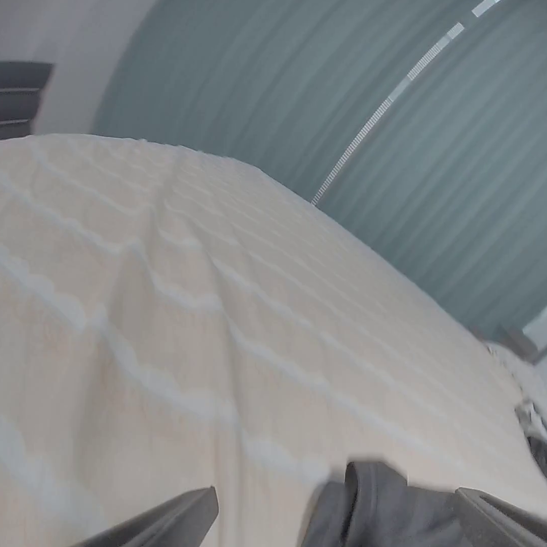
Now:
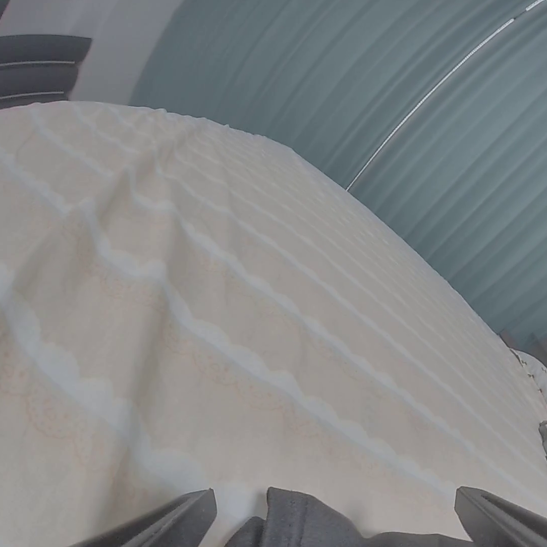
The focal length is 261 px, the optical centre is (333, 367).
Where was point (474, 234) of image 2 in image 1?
[436, 238]
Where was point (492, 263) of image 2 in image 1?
[455, 263]
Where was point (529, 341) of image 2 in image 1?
[496, 332]
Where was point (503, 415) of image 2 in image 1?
[480, 398]
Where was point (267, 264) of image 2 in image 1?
[280, 288]
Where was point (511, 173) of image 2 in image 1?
[467, 177]
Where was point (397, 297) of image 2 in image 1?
[379, 306]
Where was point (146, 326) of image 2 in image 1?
[218, 347]
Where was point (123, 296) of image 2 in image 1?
[190, 324]
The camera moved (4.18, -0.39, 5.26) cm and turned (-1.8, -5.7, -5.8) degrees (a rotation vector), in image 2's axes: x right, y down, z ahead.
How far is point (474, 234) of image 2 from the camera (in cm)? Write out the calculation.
Match in image 1: (436, 238)
Lens distortion: too large to triangulate
Depth by eye ≈ 121.4 cm
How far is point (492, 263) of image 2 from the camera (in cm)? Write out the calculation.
Match in image 1: (455, 263)
Lens distortion: too large to triangulate
Depth by eye ≈ 128.7 cm
